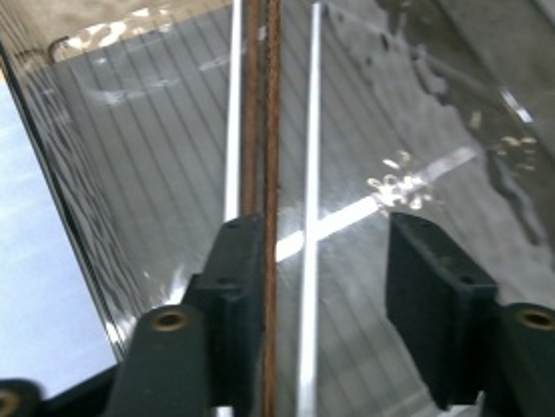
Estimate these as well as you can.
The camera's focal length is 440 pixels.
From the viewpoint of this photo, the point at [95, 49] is 9.3 in away.
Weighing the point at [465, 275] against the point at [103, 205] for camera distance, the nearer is the point at [465, 275].
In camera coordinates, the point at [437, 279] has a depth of 3.0 in.
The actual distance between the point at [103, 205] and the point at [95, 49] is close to 3.8 in.
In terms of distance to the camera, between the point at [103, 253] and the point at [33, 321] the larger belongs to the point at [33, 321].
